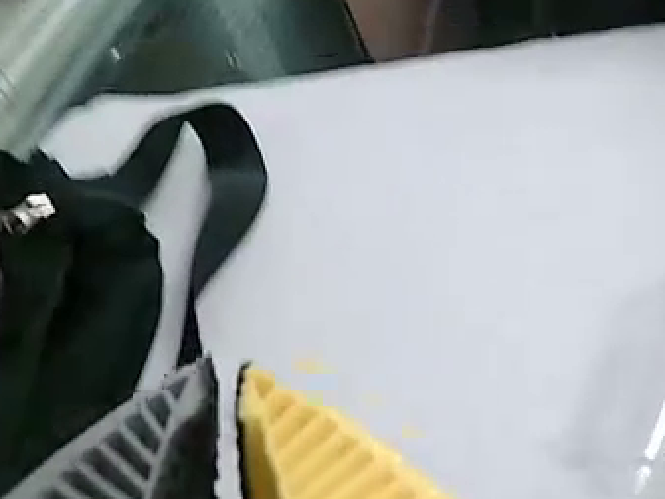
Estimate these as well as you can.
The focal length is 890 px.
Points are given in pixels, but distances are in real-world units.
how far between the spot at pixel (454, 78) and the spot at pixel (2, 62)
about 45.5cm
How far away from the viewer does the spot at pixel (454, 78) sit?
about 59.5cm
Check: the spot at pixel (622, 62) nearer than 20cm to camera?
no
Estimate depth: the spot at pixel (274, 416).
about 12.2cm
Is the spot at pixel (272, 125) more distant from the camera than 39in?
no
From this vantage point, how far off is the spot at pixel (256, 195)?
about 57.6cm
